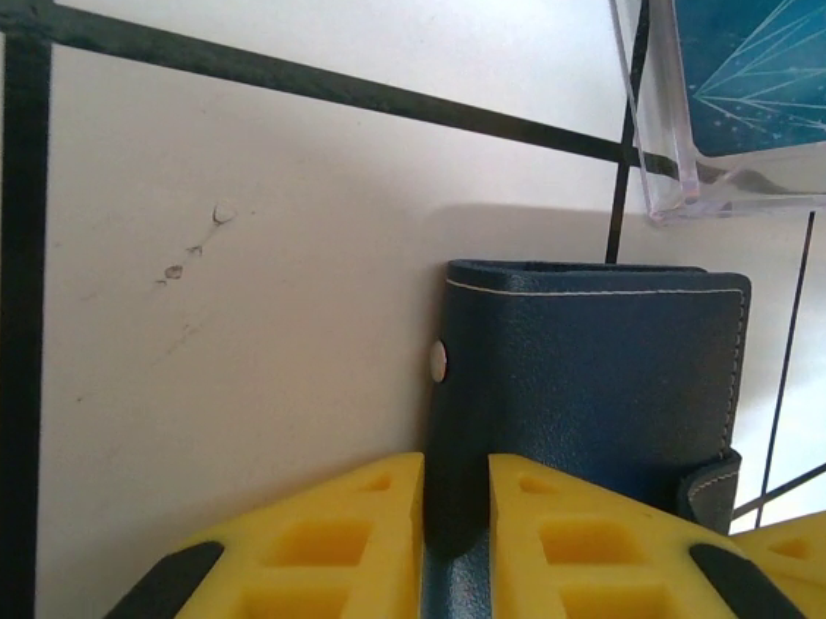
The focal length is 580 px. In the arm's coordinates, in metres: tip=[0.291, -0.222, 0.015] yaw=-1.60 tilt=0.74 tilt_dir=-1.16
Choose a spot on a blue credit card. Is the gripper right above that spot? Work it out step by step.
Blue credit card: pixel (779, 34)
Where the gripper would land: (455, 482)
Gap right in the picture ~ 0.057 m
Gap up in the picture ~ 0.074 m
Picture right, in the arm's axes = (cos(yaw), sin(yaw)) = (cos(-1.60), sin(-1.60)) = (-0.029, -1.000)
Picture up, in the arm's axes = (-sin(yaw), cos(yaw)) = (1.000, -0.029)
Move = gap right * picture right + gap up * picture up = 0.057 * (-0.029, -1.000) + 0.074 * (1.000, -0.029) = (0.072, -0.059) m
Goal = tip + move = (0.291, -0.222) + (0.072, -0.059) = (0.363, -0.281) m
Distance to move = sqrt(0.072**2 + (-0.059)**2) = 0.093 m
Lined up (within 0.02 m)? 0.093 >= 0.02, so no
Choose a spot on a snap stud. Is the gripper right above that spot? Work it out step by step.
Snap stud: pixel (440, 359)
Where the gripper would land: (455, 482)
Gap right in the picture ~ -0.002 m
Gap up in the picture ~ 0.021 m
Picture right, in the arm's axes = (cos(yaw), sin(yaw)) = (cos(-1.60), sin(-1.60)) = (-0.029, -1.000)
Picture up, in the arm's axes = (-sin(yaw), cos(yaw)) = (1.000, -0.029)
Move = gap right * picture right + gap up * picture up = -0.002 * (-0.029, -1.000) + 0.021 * (1.000, -0.029) = (0.021, 0.001) m
Goal = tip + move = (0.291, -0.222) + (0.021, 0.001) = (0.312, -0.221) m
Distance to move = sqrt(0.021**2 + 0.001**2) = 0.021 m
Lined up (within 0.02 m)? 0.021 >= 0.02, so no
